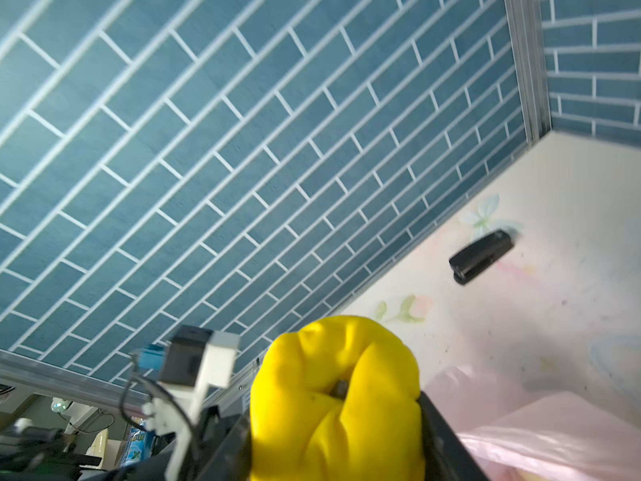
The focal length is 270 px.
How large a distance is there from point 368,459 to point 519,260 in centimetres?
47.2

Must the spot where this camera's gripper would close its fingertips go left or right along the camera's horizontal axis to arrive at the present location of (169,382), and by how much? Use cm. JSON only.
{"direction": "left", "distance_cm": 10.4}

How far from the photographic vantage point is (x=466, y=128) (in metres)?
0.540

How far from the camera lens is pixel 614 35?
37.8 cm

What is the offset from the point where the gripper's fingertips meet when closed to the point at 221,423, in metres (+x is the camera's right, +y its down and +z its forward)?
(-0.094, 0.103, 0.155)

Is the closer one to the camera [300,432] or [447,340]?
[300,432]

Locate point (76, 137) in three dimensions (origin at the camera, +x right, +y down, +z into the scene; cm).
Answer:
(-31.6, -12.5, 37.8)

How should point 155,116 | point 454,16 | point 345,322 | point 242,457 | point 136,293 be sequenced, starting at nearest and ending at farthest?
1. point 242,457
2. point 345,322
3. point 155,116
4. point 454,16
5. point 136,293

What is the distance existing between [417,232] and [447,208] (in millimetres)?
88

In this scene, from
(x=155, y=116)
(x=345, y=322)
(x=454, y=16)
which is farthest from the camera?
(x=454, y=16)

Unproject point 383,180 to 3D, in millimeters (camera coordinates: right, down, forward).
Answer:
(128, -110, 540)

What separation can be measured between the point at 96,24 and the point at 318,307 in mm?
556

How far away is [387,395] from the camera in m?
0.078

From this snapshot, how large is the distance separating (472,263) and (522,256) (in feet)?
0.266

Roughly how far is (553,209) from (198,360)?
0.555 meters

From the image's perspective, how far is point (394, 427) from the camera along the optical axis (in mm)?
73

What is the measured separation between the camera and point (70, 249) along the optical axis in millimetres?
438

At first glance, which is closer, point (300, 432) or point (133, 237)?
point (300, 432)

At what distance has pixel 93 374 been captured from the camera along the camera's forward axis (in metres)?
0.557

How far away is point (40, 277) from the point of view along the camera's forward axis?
446 mm

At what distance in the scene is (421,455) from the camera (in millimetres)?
75

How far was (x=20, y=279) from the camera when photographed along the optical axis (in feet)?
1.440

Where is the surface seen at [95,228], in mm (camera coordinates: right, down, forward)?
(-340, -17, 434)

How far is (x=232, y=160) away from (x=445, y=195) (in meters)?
0.455

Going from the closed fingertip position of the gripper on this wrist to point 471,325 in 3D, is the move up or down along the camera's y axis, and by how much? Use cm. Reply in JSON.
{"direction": "down", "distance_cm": 7.2}

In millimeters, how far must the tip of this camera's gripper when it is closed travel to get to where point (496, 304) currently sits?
417
